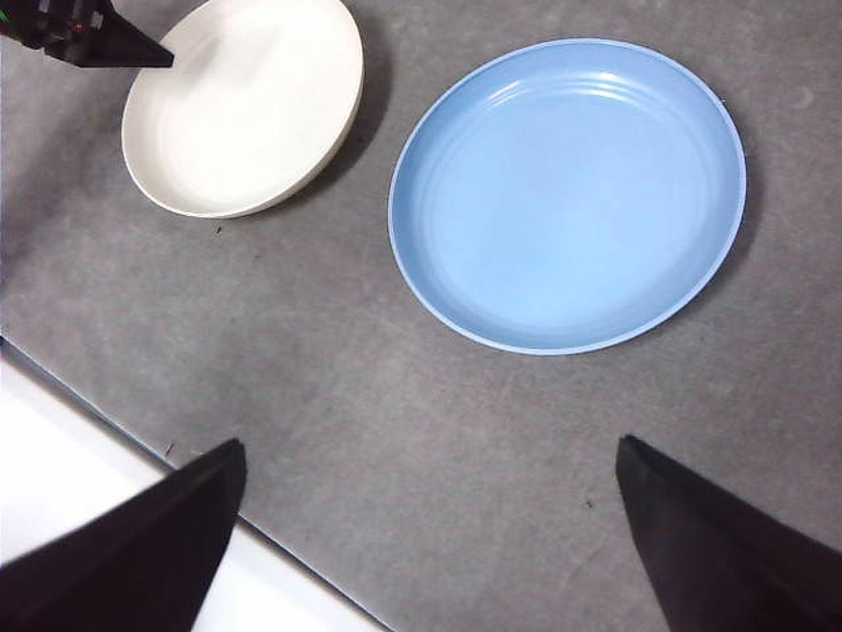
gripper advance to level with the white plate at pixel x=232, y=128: 0.37 meters
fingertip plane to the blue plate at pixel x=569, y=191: 0.26 meters
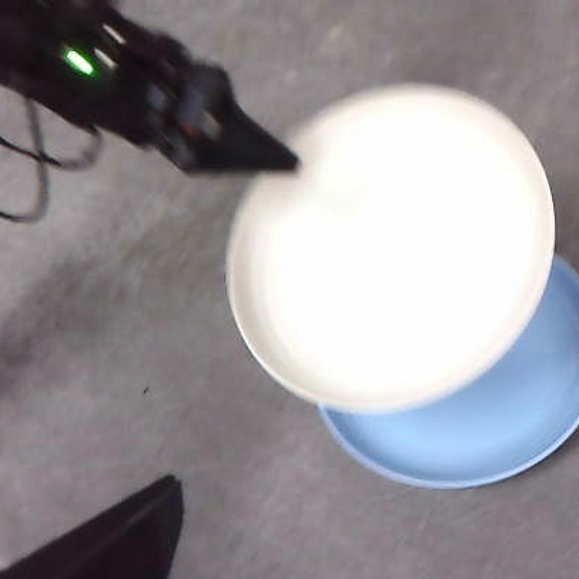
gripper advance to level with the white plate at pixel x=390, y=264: 0.28 meters
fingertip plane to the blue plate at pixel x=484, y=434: 0.27 meters
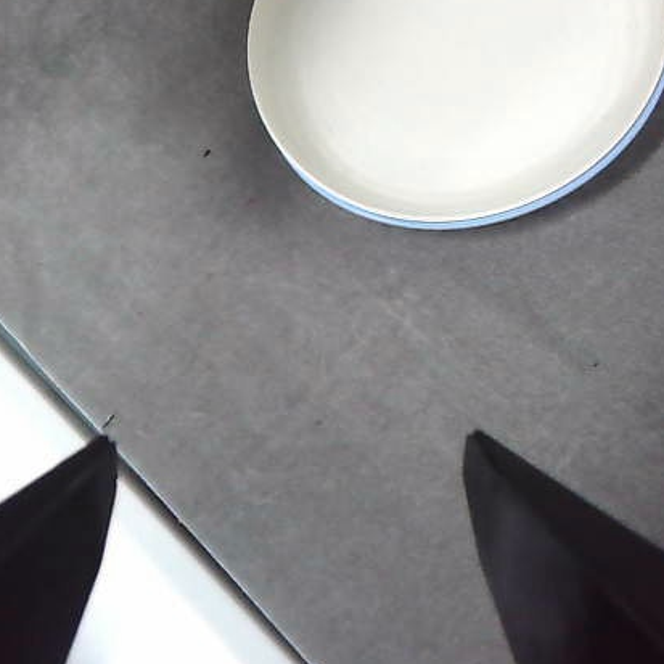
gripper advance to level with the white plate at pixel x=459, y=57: 0.29 meters
